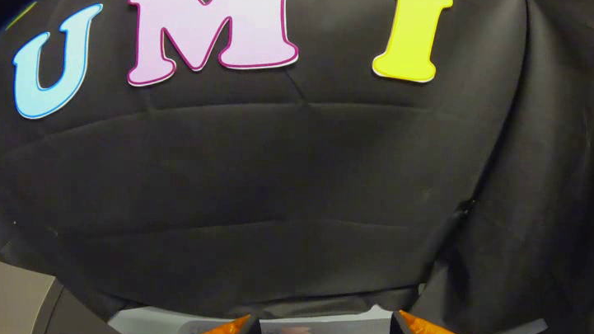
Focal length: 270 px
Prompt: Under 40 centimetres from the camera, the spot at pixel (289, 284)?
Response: no

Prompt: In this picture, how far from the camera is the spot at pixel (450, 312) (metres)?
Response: 0.695 metres

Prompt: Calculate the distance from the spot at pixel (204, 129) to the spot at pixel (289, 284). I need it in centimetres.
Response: 58.0 centimetres

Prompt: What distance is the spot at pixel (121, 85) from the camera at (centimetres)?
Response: 47.4 centimetres

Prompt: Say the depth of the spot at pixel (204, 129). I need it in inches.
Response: 21.7 inches

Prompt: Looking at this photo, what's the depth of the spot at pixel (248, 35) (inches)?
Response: 18.0 inches

